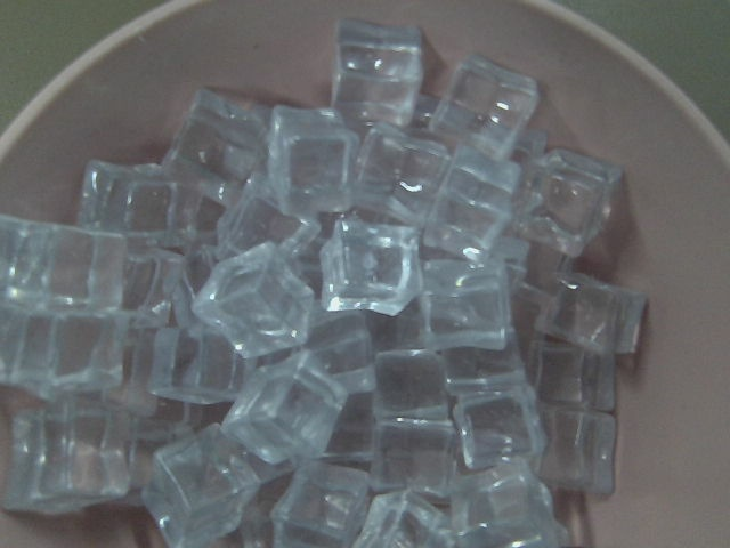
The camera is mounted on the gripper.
**For my lab report, what is the width of the ice near [379, 67]?**
about 0.025 m

**Depth reading at the ice near [379, 67]?**
about 0.149 m

